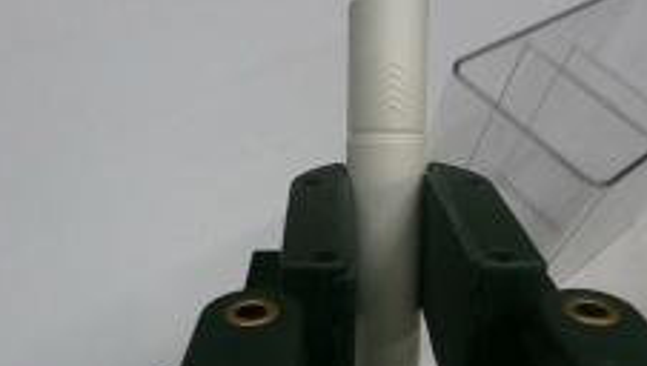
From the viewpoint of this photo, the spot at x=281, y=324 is 2.7 inches away.
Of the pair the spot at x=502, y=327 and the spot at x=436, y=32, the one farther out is the spot at x=436, y=32.
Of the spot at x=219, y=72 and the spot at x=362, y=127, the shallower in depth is the spot at x=362, y=127.
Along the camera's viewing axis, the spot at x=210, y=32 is 14.3 inches out.
